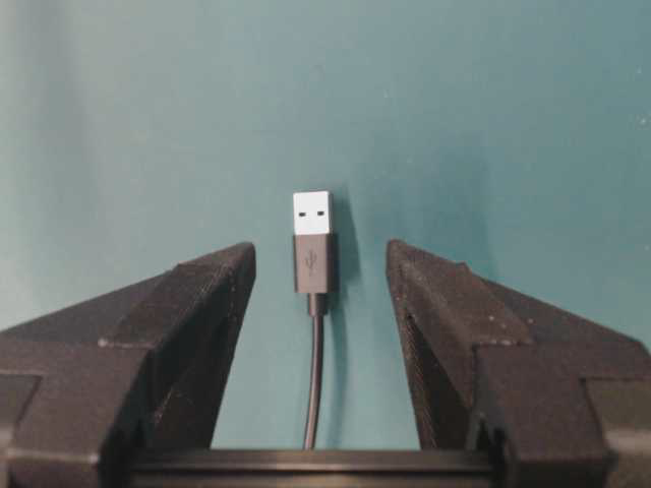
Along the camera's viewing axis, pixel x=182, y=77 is 19 cm out.
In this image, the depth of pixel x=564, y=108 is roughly 18 cm.
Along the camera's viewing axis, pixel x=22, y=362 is 8 cm out.
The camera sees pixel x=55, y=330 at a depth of 8 cm.
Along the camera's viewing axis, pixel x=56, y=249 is 20 cm out.
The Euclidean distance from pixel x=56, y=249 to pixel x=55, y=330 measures 13 cm.
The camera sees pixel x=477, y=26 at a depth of 18 cm.
